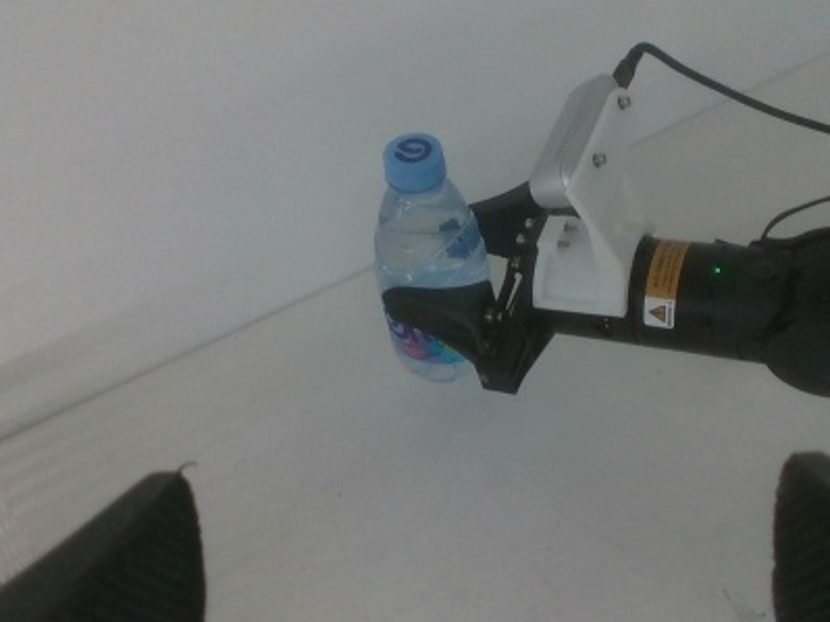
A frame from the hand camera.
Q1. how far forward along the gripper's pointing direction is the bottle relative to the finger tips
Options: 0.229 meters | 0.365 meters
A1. 0.365 meters

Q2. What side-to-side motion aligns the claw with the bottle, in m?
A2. 0.019 meters to the left.

